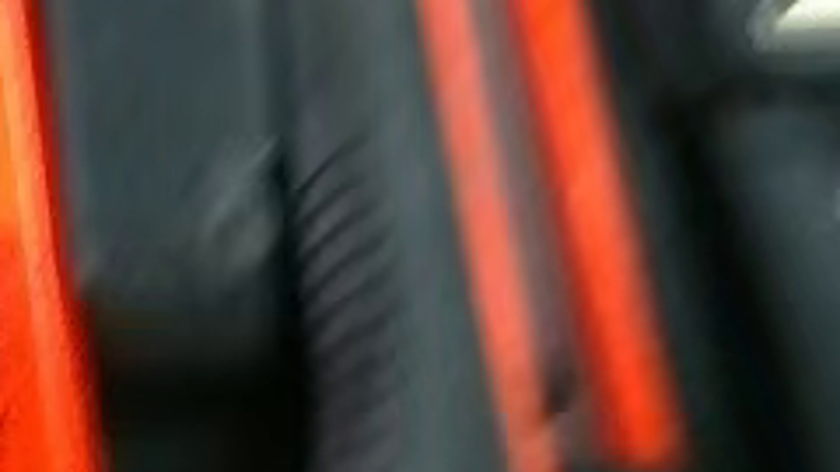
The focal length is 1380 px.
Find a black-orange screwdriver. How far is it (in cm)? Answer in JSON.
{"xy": [488, 358], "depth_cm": 10.4}
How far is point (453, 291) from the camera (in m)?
0.108
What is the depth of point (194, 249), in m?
0.120
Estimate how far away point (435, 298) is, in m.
0.109
